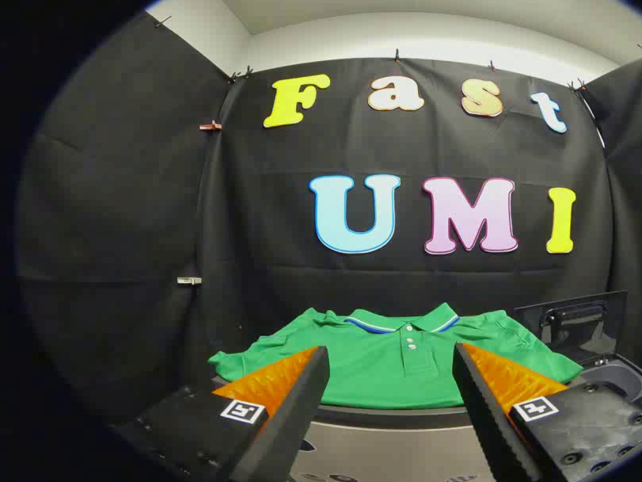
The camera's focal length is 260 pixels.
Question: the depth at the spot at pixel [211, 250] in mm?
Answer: It's roughly 937mm from the lens.

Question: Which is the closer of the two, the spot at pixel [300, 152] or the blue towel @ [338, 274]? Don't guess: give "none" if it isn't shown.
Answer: none

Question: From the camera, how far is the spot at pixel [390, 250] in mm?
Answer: 849mm.

